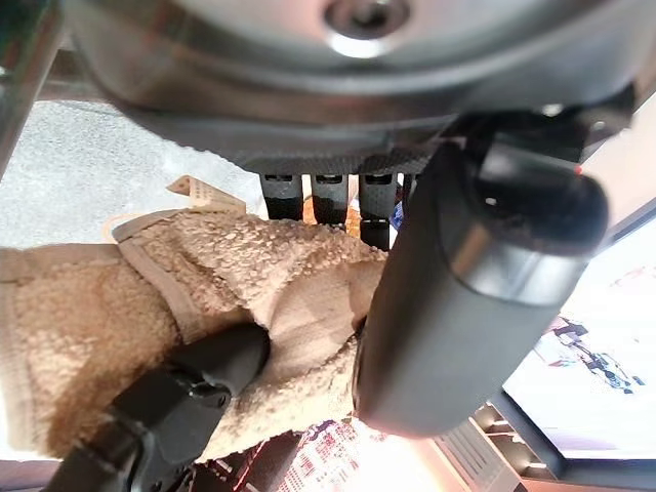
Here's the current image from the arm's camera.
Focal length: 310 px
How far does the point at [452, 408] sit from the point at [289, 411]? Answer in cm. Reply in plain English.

Between the point at [289, 411] and the point at [452, 408], the distance is 6.6 centimetres.

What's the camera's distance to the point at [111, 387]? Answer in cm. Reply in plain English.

The point at [111, 387] has a depth from the camera of 10.6 centimetres.

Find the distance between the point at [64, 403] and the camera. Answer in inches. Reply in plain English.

From the viewpoint of this photo, the point at [64, 403] is 3.9 inches away.

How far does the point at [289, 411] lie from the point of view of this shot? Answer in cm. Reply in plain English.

The point at [289, 411] has a depth from the camera of 11.8 centimetres.

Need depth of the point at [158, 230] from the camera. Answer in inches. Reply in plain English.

The distance from the camera to the point at [158, 230] is 4.7 inches.

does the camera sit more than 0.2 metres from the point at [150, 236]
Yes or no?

No.

